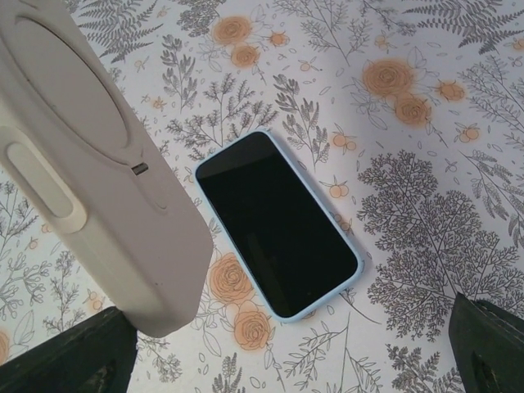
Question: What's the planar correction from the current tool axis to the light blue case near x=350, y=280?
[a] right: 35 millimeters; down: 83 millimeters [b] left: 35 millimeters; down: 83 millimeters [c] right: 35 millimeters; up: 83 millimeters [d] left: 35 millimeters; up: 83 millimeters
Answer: a

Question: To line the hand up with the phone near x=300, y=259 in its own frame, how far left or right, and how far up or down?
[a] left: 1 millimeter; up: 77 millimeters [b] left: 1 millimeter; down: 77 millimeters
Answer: b

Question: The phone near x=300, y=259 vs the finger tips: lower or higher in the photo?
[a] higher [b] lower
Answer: a

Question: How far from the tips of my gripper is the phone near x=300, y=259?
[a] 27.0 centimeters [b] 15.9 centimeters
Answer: b

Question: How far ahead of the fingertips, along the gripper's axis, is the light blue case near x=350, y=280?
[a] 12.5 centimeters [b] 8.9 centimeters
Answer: a

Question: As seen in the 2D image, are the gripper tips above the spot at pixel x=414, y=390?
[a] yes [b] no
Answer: a

